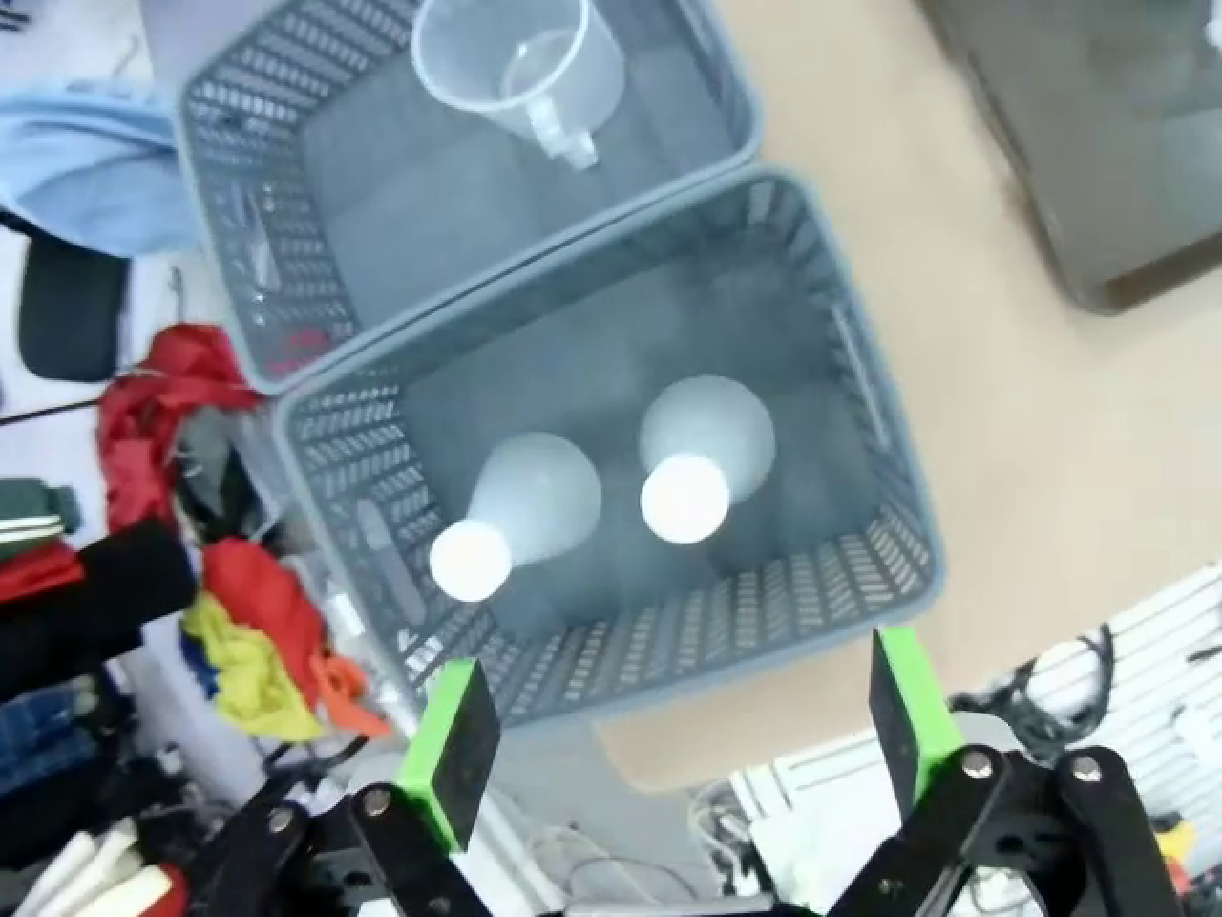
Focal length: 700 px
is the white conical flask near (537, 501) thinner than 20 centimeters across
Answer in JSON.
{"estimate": true}
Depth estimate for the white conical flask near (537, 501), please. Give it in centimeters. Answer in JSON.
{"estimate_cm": 38.3}
